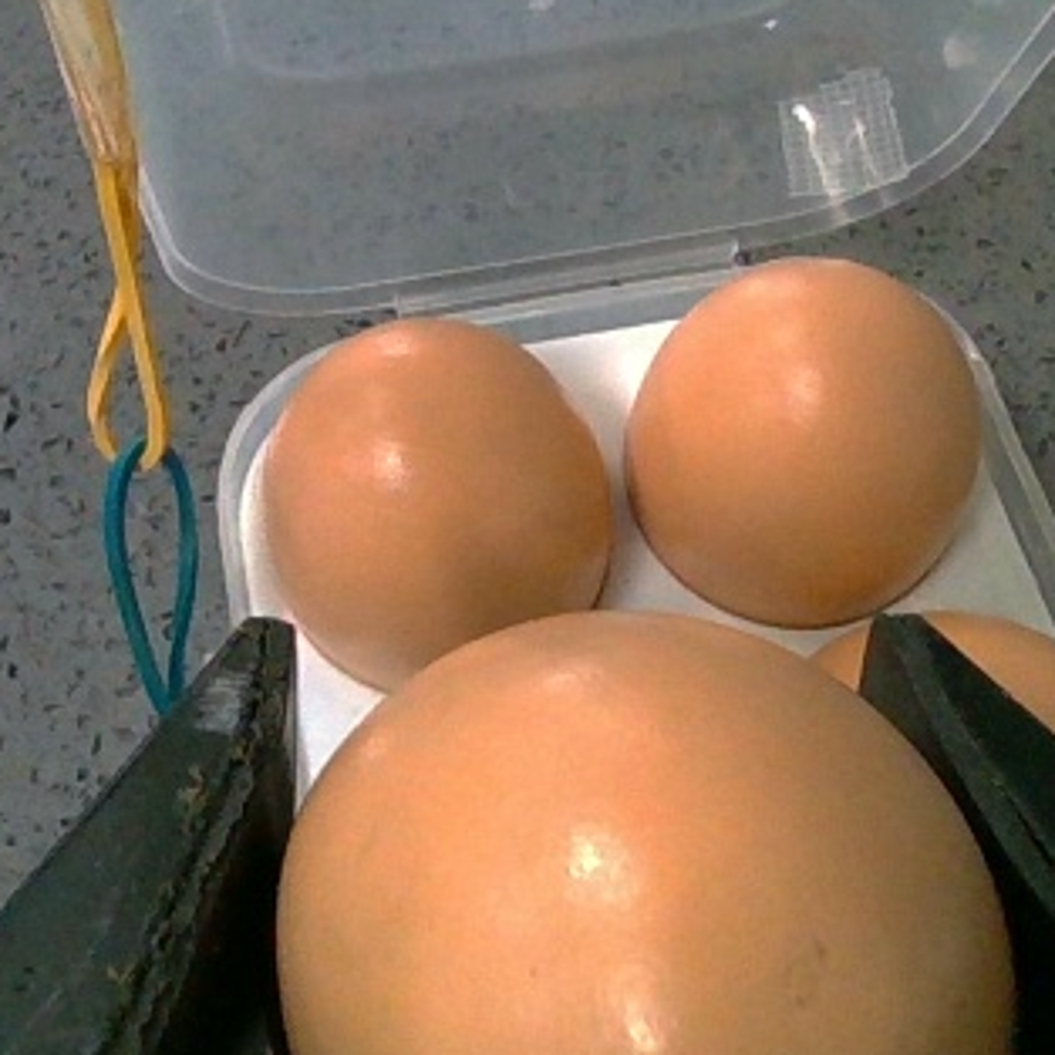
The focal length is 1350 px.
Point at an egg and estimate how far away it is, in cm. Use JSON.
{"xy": [631, 894], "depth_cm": 6.5}
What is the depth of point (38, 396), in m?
0.213
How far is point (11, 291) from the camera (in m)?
0.224
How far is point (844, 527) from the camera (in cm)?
14.7
